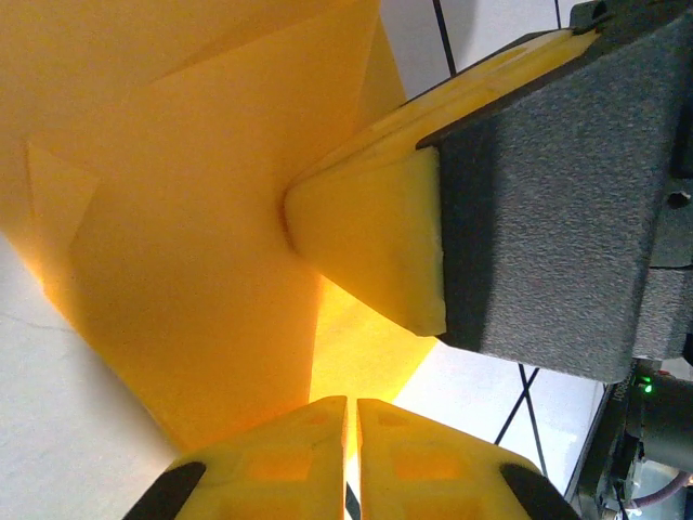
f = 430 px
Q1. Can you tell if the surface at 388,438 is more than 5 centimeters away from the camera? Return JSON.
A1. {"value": true}

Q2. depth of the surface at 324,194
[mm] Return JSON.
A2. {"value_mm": 79}

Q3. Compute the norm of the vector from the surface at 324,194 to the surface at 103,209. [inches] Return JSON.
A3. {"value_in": 1.5}

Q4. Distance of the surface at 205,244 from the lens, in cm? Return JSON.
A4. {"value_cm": 8.2}

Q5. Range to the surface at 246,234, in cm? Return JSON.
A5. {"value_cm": 8.8}

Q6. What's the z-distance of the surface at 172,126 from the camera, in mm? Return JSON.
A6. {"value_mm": 76}

